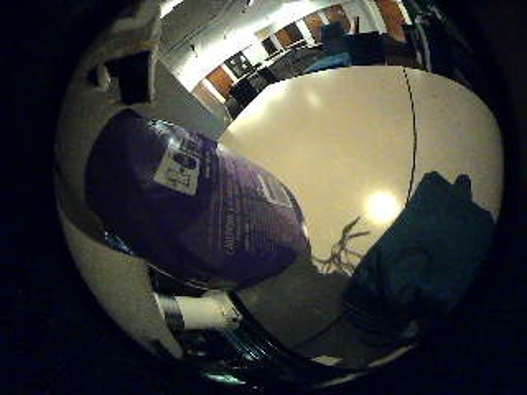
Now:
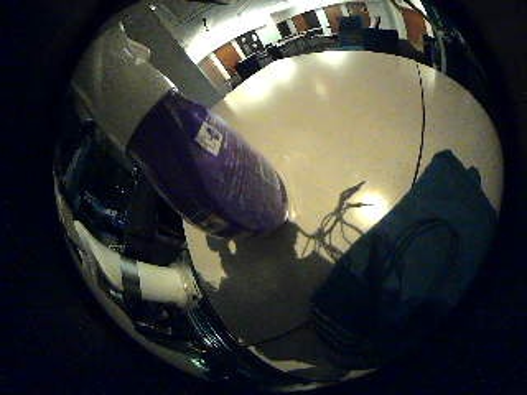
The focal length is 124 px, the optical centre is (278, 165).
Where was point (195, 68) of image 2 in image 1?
[191, 96]
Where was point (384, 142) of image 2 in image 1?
[377, 177]
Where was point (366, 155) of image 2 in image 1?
[362, 192]
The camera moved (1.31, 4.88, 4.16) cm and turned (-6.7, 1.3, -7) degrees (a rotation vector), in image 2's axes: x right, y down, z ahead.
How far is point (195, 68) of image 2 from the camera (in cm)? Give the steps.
In image 1: (191, 96)
Lens distortion: too large to triangulate
Estimated depth ≈ 115.0 cm
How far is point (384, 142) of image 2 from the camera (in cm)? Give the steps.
In image 1: (377, 177)
Lens distortion: too large to triangulate
Estimated depth ≈ 12.8 cm
